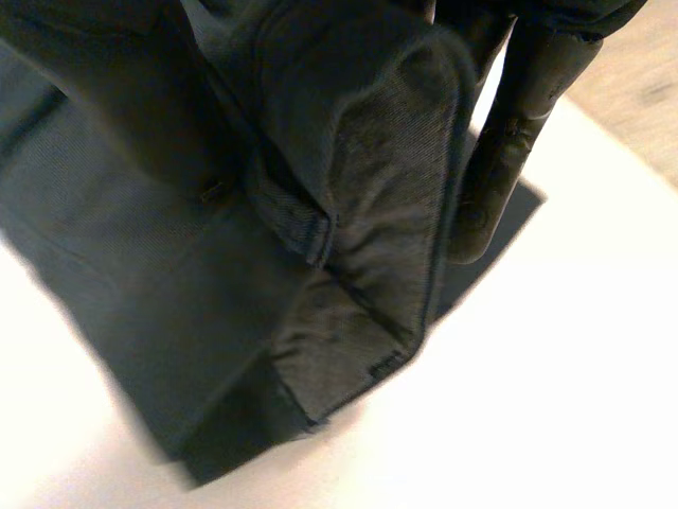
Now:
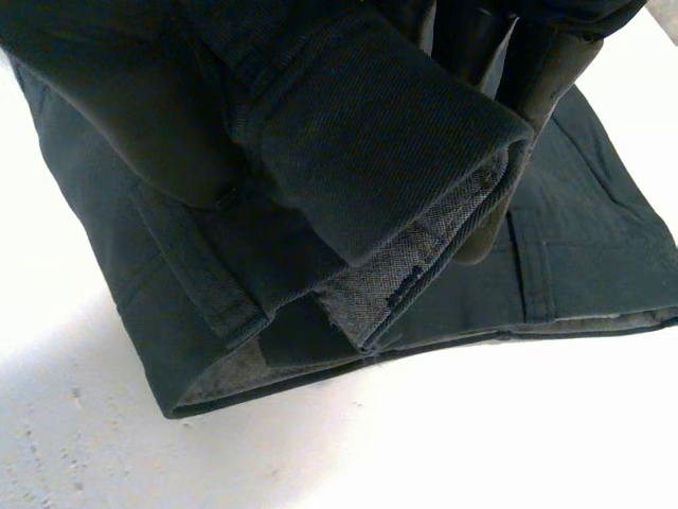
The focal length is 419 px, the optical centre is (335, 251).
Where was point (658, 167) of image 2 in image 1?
[547, 207]
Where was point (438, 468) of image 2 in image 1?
out of view
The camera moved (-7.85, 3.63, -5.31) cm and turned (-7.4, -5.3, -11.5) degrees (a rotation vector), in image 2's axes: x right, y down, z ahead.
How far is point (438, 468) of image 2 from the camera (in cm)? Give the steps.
In image 1: out of view, so can't triangulate
Depth by eye: about 19.3 cm
